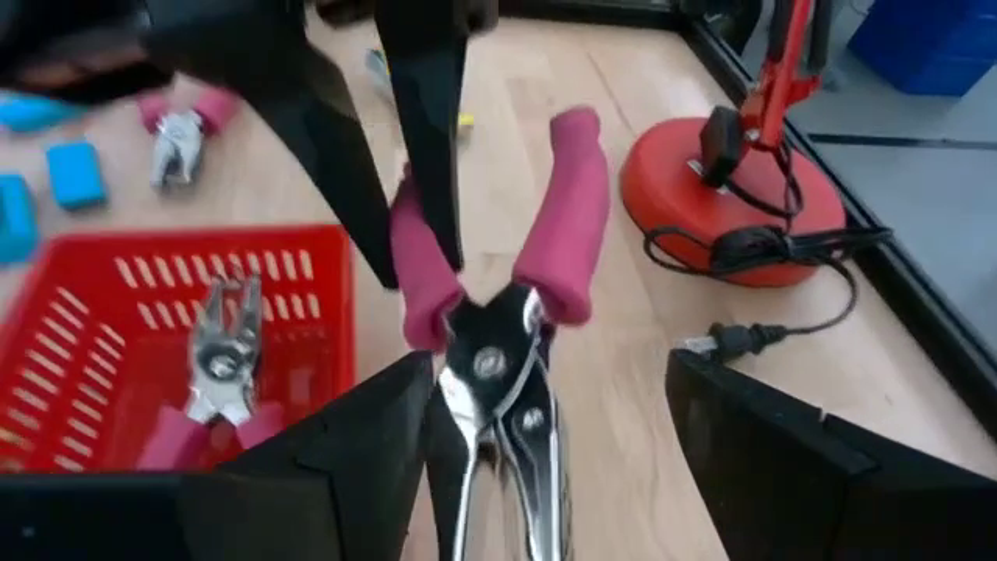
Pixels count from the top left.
- Suppose the picture is mirrored left-to-right. Is the small blue rectangular block at 73,162 then to the left or right of the pliers at 493,426?
= right
- If a crop mistakenly cut the part of the red basket at 95,335 out of the photo, which half was kept, right or left?
= right
- From the camera's own point of view, is the small blue rectangular block at 73,162 toward its right or left?
= left
- Suppose a robot drags the red basket at 95,335 a little to the left. Relative to the image, is that away from the centre or toward the centre?
= away from the centre
- Which statement about distance from the camera is false: the pliers at 493,426 is nearer or the small blue rectangular block at 73,162 is nearer?
= the small blue rectangular block is nearer
